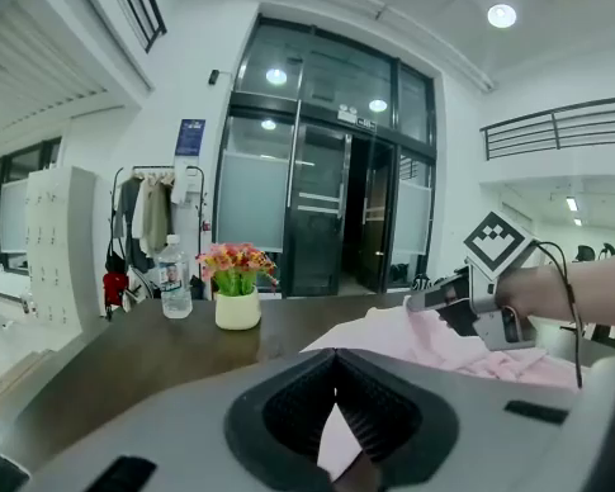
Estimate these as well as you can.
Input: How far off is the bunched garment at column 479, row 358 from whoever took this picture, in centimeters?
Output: 24.5
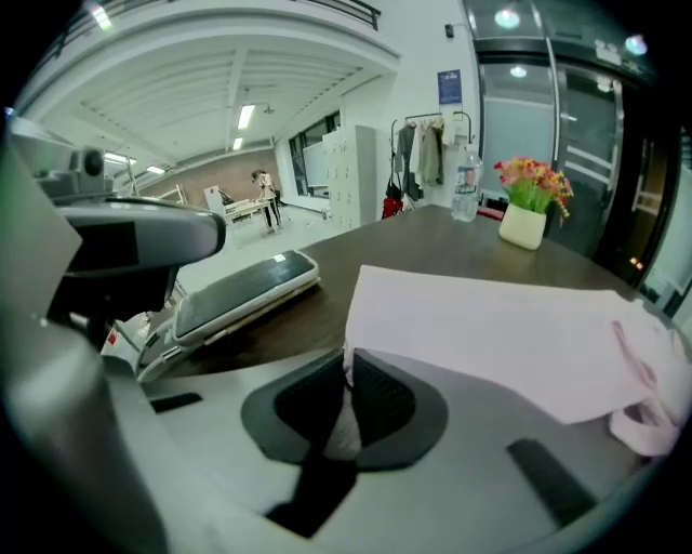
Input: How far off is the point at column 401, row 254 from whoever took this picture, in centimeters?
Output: 25.4
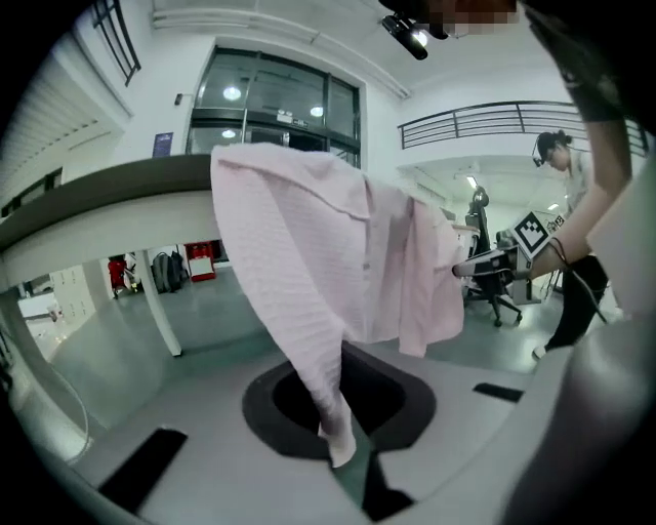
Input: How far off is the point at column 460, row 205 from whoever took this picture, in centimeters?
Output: 594.8
